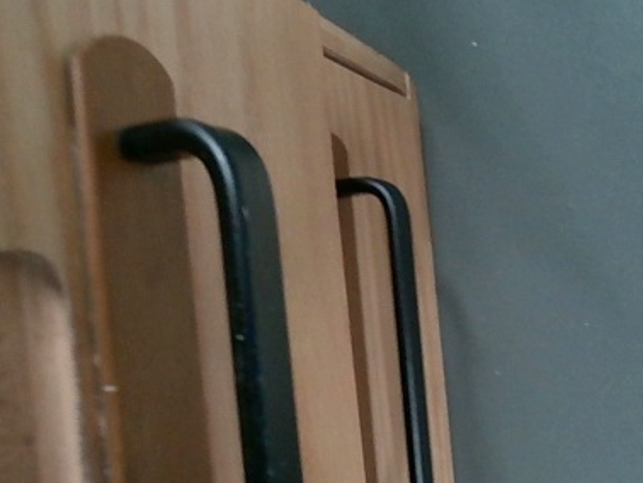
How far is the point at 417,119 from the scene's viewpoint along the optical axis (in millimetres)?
406

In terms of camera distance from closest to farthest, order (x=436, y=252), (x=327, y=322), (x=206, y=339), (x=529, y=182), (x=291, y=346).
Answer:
(x=206, y=339), (x=291, y=346), (x=327, y=322), (x=529, y=182), (x=436, y=252)

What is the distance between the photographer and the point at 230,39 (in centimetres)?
21.8

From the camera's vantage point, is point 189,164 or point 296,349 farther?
point 296,349

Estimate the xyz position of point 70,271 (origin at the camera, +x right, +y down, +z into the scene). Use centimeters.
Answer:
(-5.6, 0.7, 15.2)

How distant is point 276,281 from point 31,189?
57 millimetres

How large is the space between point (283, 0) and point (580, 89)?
7.69 inches

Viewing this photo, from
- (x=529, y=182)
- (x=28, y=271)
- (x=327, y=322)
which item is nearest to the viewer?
(x=28, y=271)

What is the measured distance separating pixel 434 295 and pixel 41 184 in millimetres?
286

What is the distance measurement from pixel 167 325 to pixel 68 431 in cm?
3.6

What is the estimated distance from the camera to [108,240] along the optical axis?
0.161 m

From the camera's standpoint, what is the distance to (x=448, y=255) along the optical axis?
40.3 centimetres

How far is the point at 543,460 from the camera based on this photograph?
0.377 meters

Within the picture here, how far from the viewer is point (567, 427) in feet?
1.213

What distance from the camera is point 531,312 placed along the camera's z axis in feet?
1.243

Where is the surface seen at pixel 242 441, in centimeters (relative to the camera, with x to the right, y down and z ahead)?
(-1.7, 4.3, 14.1)

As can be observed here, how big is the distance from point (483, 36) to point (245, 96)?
0.221 metres

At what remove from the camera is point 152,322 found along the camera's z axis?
0.168 m

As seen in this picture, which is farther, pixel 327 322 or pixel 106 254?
pixel 327 322

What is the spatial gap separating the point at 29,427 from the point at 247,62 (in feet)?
0.445

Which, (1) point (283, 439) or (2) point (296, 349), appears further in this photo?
(2) point (296, 349)

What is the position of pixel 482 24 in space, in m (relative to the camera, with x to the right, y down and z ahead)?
(0.096, -0.129, 0.390)

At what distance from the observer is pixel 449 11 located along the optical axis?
15.72 inches
